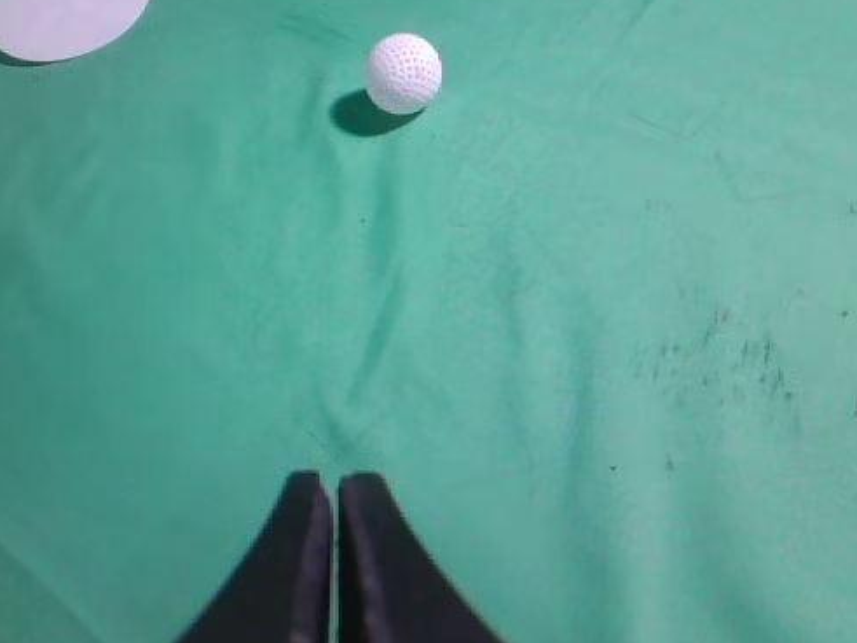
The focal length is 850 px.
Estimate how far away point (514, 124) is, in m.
0.433
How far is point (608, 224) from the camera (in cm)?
38.0
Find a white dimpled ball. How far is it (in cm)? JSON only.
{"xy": [405, 65], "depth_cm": 42.7}
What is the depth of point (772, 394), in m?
0.315
